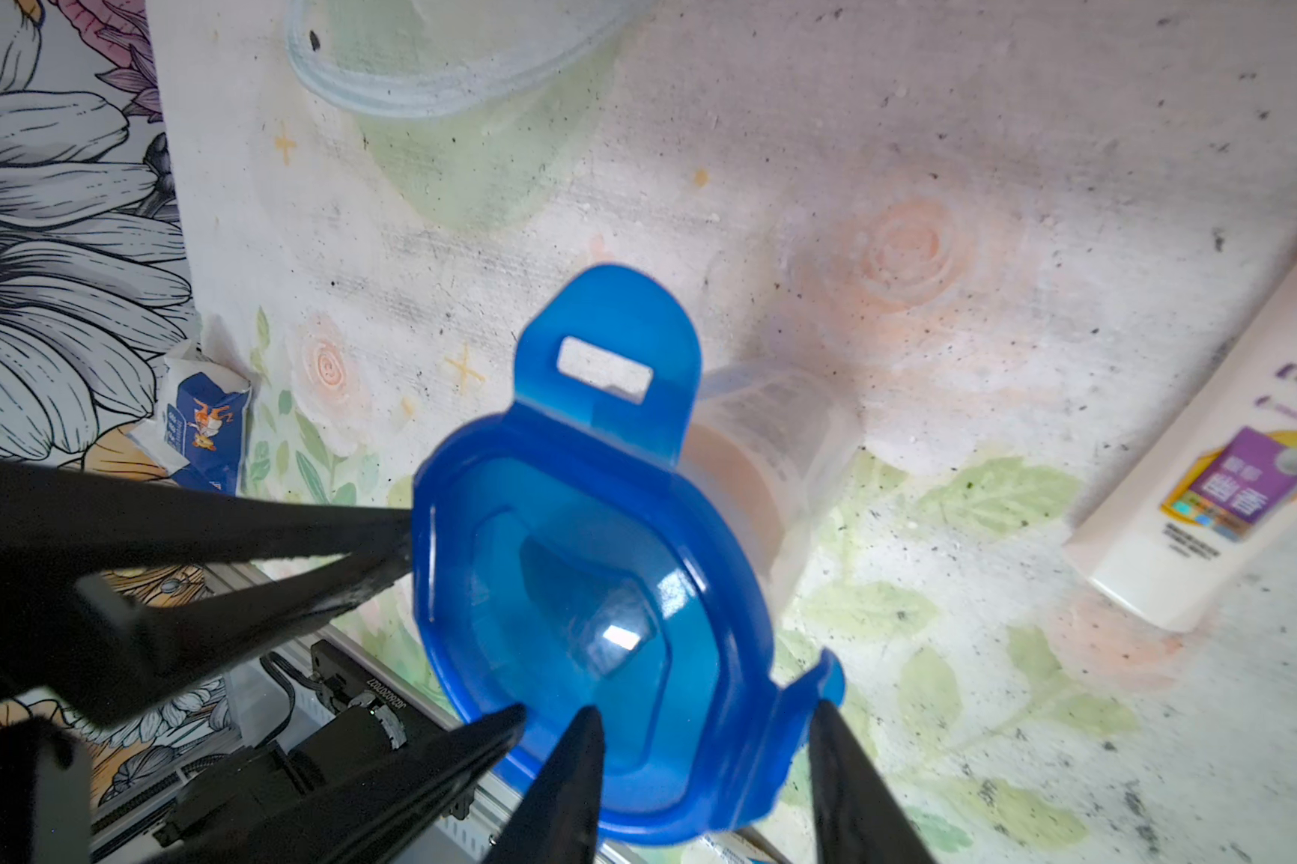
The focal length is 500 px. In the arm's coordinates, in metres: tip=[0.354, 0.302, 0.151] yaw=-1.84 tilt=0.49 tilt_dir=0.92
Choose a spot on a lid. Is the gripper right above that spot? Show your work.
Lid: pixel (409, 42)
Where the gripper would land: (705, 722)
Error right in the picture ≈ -0.236 m
Error up in the picture ≈ 0.182 m
Picture right, in the arm's axes = (cos(yaw), sin(yaw)) = (cos(-1.84), sin(-1.84)) = (-0.266, -0.964)
Picture up, in the arm's axes = (-sin(yaw), cos(yaw)) = (0.964, -0.266)
Move = error right × picture right + error up × picture up = -0.236 × (-0.266, -0.964) + 0.182 × (0.964, -0.266) = (0.238, 0.179) m
Goal = tip + move = (0.354, 0.302) + (0.238, 0.179) = (0.592, 0.481) m
Length of the move = √(0.238² + 0.179²) = 0.298 m
Lined up (within 0.02 m)? 0.298 ≥ 0.02, so no
